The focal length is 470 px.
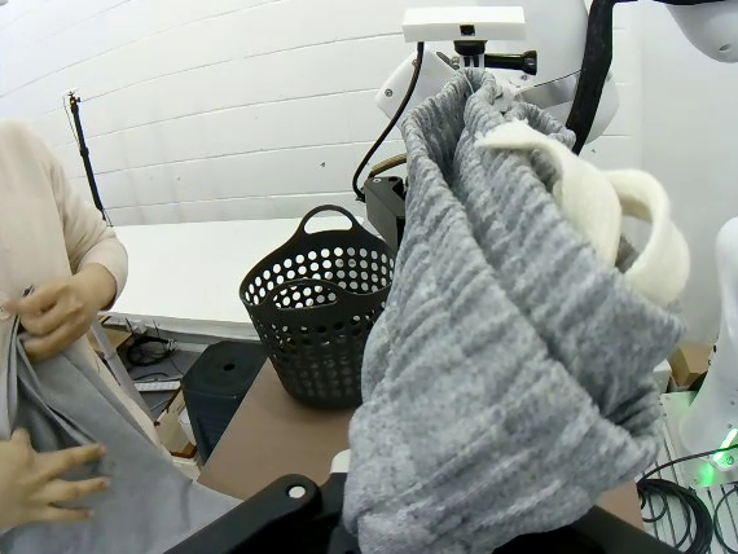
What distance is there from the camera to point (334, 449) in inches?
24.35

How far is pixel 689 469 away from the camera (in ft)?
2.002

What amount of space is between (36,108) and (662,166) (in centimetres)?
288.1

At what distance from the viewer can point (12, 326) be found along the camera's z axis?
1.242 ft

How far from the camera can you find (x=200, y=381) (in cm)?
121.4

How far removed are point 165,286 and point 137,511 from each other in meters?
0.744

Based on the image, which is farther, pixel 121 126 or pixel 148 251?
pixel 121 126

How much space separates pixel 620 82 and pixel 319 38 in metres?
1.101

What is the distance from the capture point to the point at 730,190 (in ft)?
4.698

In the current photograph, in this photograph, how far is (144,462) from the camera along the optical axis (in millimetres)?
491

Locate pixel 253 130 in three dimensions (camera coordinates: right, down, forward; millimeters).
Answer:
(-455, -580, 1748)

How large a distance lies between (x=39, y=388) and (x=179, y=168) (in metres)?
1.676

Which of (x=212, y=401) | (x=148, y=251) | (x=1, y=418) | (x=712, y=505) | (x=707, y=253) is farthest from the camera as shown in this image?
(x=707, y=253)

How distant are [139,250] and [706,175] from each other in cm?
205.1

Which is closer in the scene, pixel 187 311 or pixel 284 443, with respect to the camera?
pixel 284 443

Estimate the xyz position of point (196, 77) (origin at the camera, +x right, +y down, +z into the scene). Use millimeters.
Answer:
(-699, -813, 1695)

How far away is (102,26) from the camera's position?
1642mm

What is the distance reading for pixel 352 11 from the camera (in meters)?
1.496

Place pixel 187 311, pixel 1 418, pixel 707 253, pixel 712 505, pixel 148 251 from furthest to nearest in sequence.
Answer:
pixel 707 253
pixel 148 251
pixel 187 311
pixel 712 505
pixel 1 418

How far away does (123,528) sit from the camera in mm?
448

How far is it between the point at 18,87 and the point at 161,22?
1019mm

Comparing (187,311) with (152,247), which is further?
(152,247)

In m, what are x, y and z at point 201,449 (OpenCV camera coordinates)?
(-0.507, 0.529, 1.297)
